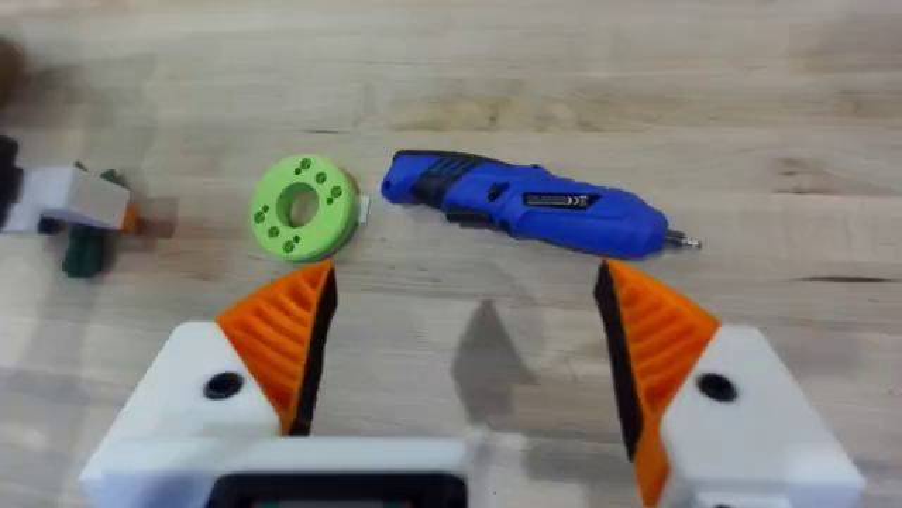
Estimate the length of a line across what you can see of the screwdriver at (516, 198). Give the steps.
Real size ~ 21.8 cm
Edges: (386, 170), (685, 236)
Size in the image = sqrt((685 - 386)**2 + (236 - 170)**2) = 306 px
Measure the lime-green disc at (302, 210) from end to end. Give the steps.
Real size ~ 9.0 cm
Edges: (267, 253), (340, 166)
Size in the image = sqrt((340 - 267)**2 + (253 - 166)**2) = 114 px
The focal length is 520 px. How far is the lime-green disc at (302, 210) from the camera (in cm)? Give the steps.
Distance = focal length * real size / size in the image = 520 * 9.0 / 114 = 41.1 cm
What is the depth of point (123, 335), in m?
0.447
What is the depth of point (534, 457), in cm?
35.8
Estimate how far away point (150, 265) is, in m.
0.456
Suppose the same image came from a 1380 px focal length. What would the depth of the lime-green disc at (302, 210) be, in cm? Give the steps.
Distance = focal length * real size / size in the image = 1380 * 9.0 / 114 = 108.9 cm
